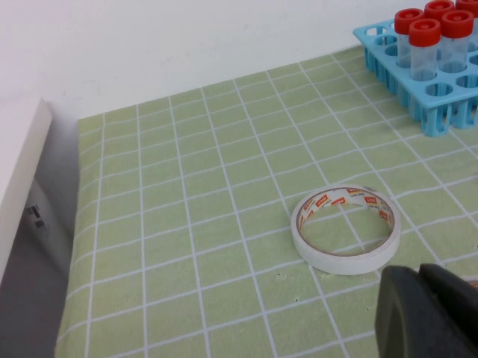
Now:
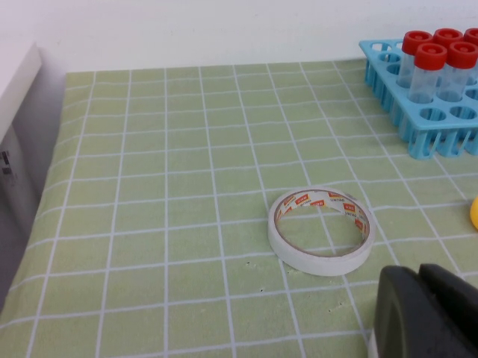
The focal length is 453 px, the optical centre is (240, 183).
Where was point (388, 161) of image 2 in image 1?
[403, 144]
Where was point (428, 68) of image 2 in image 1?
[424, 44]
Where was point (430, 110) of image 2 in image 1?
[436, 86]
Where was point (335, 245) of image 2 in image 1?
[363, 240]
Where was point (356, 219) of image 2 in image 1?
[380, 211]
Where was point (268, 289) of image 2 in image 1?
[303, 298]
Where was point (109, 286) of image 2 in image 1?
[148, 321]
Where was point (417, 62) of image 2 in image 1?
[412, 40]
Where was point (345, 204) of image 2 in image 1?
[366, 198]
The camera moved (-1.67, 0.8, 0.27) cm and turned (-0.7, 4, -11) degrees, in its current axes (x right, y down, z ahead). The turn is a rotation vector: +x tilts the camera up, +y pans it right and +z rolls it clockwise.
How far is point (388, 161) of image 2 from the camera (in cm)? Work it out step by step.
In image 1: (403, 144)
Lens distortion: small
Without the rotation = (403, 144) rotated by (0.7, -4, 11) degrees = (373, 168)
Disparity in x = 373 - 388 = -15 px
Pixels from centre = 373 - 240 = 133 px
Depth = (focal length * move right - pixels from centre * move ahead) / disparity = (453 * (-1.67) - 133 * 0.27) / (-15) = (-756.51 - 35.91) / (-15) = -792.42 / (-15) = 52.8 cm
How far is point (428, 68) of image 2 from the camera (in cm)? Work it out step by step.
In image 1: (424, 44)
Lens distortion: small
Without the rotation = (424, 44) rotated by (0.7, -4, 11) degrees = (412, 76)
Disparity in x = 412 - 428 = -16 px
Pixels from centre = 412 - 240 = 172 px
Depth = (focal length * move right - pixels from centre * move ahead) / disparity = (453 * (-1.67) - 172 * 0.27) / (-16) = (-756.51 - 46.44) / (-16) = -802.95 / (-16) = 50.2 cm
